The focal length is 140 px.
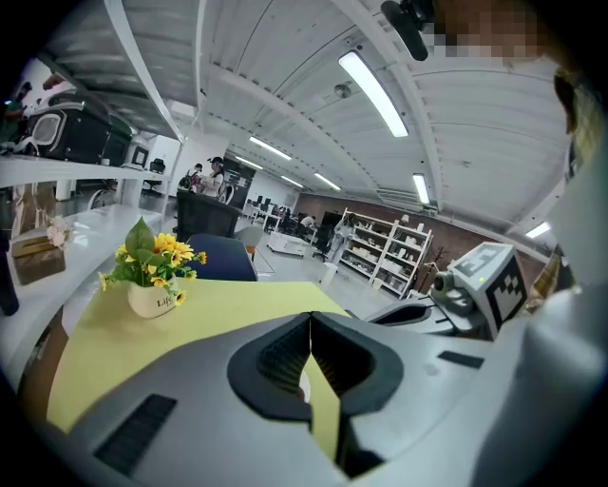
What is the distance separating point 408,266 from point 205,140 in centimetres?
759.5

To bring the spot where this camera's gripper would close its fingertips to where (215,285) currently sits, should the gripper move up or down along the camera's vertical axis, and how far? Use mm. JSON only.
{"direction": "down", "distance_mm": 89}

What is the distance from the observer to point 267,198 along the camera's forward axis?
4955 millimetres

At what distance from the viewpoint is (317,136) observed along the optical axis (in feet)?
8.424

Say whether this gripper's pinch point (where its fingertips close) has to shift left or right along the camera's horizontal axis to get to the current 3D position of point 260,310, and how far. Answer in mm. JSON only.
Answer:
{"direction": "left", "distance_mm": 148}

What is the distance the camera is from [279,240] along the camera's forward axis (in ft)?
11.133

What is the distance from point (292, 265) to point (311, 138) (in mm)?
3009

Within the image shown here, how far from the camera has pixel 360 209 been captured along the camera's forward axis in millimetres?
4995

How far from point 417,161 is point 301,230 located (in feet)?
12.782

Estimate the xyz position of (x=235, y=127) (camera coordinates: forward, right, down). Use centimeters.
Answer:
(328.2, -208.0, -335.4)

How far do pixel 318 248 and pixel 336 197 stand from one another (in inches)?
93.79

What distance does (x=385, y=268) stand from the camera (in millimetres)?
3777

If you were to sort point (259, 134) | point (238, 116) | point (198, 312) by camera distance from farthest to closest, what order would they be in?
point (259, 134)
point (238, 116)
point (198, 312)

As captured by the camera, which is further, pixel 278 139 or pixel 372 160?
pixel 278 139

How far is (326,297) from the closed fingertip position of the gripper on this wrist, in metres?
0.580

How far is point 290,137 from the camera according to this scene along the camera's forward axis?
3.219 m

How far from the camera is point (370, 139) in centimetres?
224.6

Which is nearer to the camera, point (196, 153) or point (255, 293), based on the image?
point (255, 293)

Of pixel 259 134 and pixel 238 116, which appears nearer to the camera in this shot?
pixel 238 116

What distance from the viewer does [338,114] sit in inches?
77.02

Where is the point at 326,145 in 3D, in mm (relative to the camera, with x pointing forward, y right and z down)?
(2760, 431, -2124)

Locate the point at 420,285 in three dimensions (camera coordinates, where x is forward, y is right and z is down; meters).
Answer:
(3.167, 3.038, 1.152)

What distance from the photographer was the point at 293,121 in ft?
7.397

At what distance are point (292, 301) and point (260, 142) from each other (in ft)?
12.904

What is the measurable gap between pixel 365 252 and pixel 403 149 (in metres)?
3.093

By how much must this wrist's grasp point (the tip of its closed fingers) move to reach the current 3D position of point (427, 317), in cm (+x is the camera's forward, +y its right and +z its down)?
(0.6, 12.1, 2.6)

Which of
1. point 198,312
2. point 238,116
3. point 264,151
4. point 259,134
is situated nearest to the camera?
point 198,312
